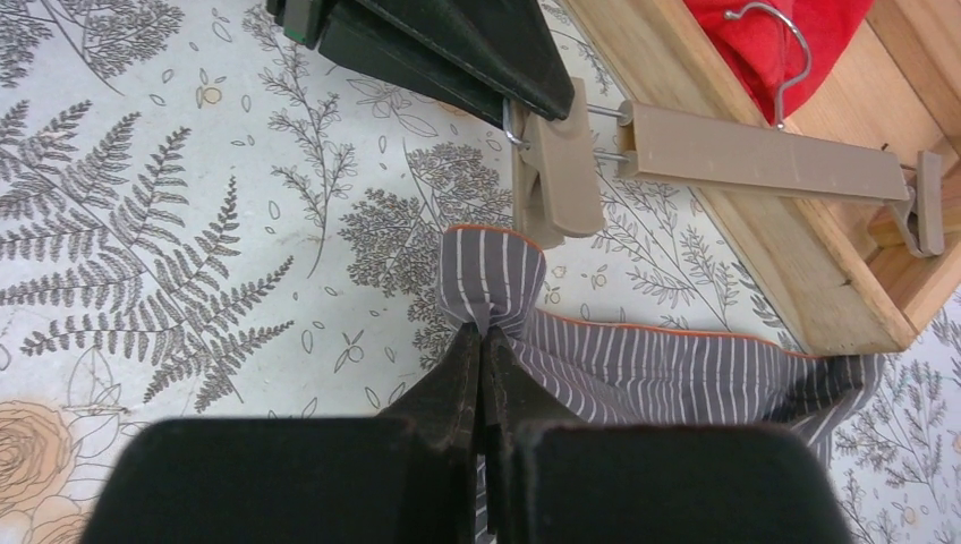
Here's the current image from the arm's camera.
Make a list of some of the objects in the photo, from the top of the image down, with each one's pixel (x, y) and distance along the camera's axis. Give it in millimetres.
1. red cloth: [759, 49], 261 mm
2. wooden box: [836, 274], 244 mm

